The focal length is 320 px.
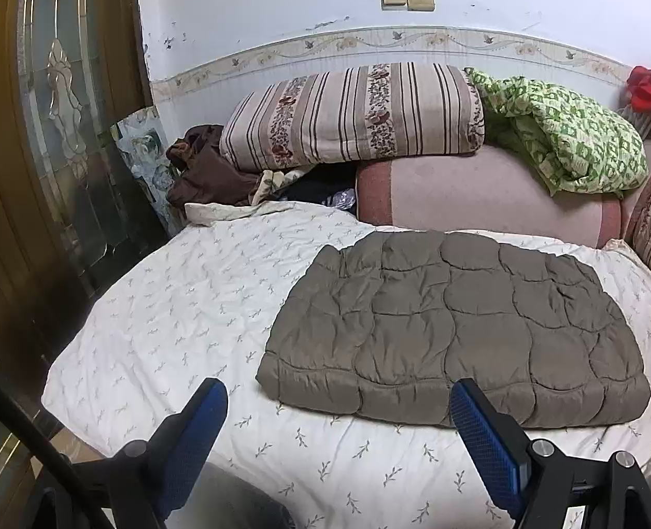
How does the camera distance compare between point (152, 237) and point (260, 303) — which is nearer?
point (260, 303)

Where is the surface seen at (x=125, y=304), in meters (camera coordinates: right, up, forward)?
(-0.454, -0.080, 0.619)

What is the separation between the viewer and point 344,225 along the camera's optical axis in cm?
85.0

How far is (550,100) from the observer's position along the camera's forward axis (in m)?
0.584

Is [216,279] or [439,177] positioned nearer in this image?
[216,279]

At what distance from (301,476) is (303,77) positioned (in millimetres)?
1087

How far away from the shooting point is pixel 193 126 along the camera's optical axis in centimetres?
118.7

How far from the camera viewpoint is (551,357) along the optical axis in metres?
0.285

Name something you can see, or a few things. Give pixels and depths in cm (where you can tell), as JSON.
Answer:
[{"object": "wooden glass door", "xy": [31, 155]}, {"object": "pink bolster", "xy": [482, 191], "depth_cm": 75.2}, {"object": "green patterned blanket", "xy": [565, 139], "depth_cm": 55.7}, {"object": "striped pillow", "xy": [358, 113], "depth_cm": 79.0}, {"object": "grey-brown quilted padded garment", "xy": [451, 331], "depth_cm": 33.4}]

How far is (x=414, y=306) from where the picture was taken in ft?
1.256

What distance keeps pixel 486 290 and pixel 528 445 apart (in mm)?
356

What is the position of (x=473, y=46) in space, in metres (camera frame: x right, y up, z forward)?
(0.462, 0.725, 0.776)

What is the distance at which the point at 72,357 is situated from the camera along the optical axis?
486 millimetres

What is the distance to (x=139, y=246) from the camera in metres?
1.143

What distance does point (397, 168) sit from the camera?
829mm

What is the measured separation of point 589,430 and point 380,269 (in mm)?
386

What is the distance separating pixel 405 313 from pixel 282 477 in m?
0.246

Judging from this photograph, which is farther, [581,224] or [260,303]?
[581,224]
